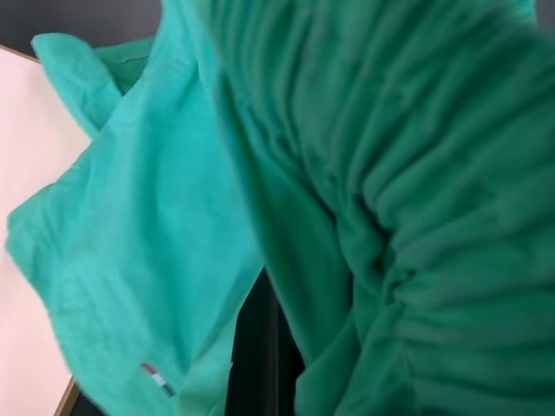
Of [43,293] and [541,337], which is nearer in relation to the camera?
[541,337]

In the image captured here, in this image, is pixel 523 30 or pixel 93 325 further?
pixel 93 325

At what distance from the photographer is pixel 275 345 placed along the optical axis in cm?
6.3

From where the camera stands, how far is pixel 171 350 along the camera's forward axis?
0.427 feet

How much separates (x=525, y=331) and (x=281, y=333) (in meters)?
0.050

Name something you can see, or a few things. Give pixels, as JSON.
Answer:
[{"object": "small tag", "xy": [156, 379]}]

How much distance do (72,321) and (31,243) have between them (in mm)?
52

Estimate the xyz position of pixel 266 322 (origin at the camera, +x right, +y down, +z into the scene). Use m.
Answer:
(-0.001, 0.022, 0.066)

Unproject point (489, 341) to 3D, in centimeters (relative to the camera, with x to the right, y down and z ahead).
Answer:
(4.6, 2.8, 7.2)

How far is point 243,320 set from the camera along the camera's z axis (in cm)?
6.8

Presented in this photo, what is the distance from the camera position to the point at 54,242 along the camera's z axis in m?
0.179

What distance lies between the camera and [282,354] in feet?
0.204

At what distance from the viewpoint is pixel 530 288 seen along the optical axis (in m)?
0.074

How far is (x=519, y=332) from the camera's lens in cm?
6.9

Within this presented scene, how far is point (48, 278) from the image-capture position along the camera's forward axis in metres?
0.179

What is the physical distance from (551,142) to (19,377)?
1.105ft

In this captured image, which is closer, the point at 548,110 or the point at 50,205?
the point at 548,110
